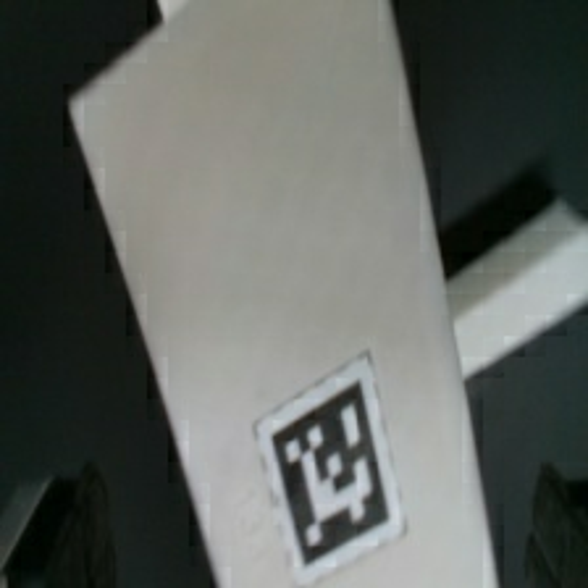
the spot at (x=98, y=232) depth estimate - 25.9 cm.
the spot at (x=211, y=164) depth (from camera) - 7.7 cm.
depth of the spot at (x=421, y=258) - 7.8 cm.
depth reading for the spot at (x=321, y=332) - 8.2 cm.
the spot at (x=479, y=164) or the spot at (x=481, y=542) in front - The spot at (x=481, y=542).
viewer distance to the spot at (x=255, y=93) - 7.5 cm.
